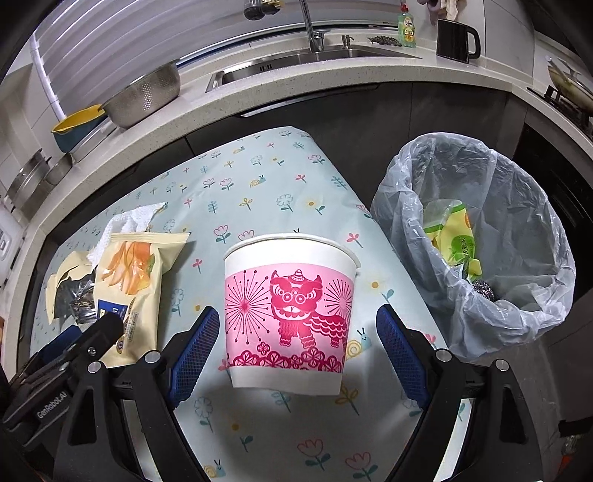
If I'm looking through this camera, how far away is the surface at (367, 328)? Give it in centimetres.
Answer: around 13.6cm
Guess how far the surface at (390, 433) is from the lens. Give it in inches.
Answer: around 3.7in
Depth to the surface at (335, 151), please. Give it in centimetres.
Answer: around 48.3cm
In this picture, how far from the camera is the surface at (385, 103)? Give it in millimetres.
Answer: around 407mm
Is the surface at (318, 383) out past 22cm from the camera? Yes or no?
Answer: no
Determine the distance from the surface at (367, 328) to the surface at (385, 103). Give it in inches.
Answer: around 19.1in
